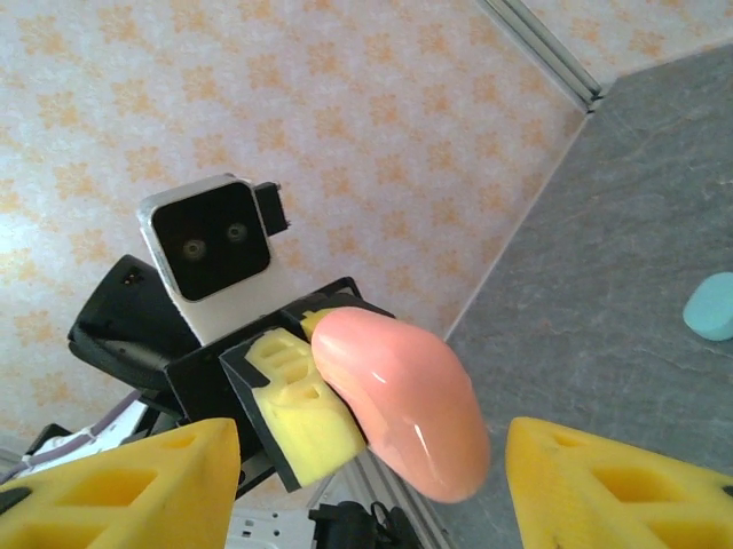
[INFO] fingertip advance needed to reach the light blue pebble-shaped case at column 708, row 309: 26 cm.
[INFO] the light blue pebble-shaped case left/right of gripper: Right.
